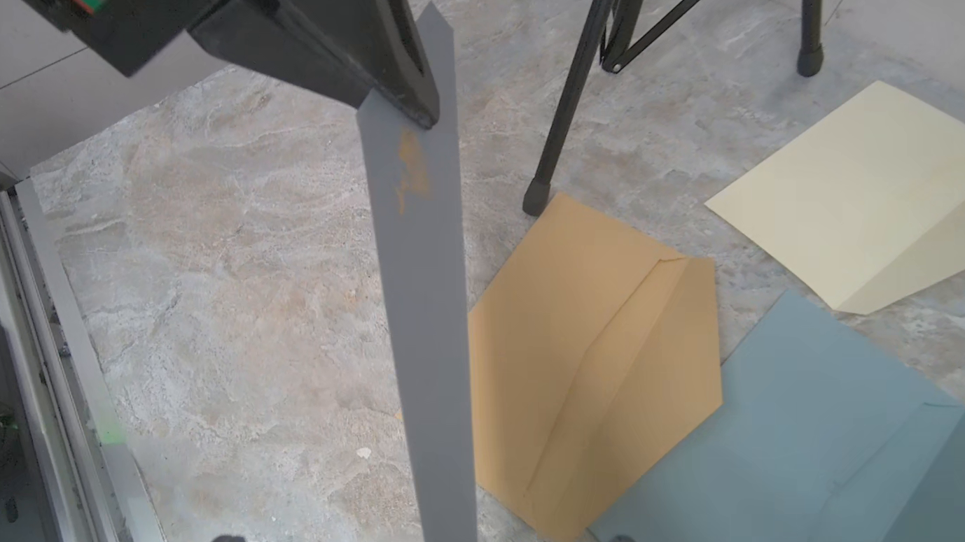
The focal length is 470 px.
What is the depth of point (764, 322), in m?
0.33
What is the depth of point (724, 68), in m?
0.45
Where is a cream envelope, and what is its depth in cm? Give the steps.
Position in the image: (893, 196)
Edge pixels: (831, 112), (946, 277)
Span in the image = √((946 − 831)² + (277 − 112)²) = 201 px
True span ≈ 15.2 cm
Depth = focal length × true span ÷ span in the image = 470 × 15.2 ÷ 201 = 35.5 cm
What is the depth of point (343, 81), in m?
0.15
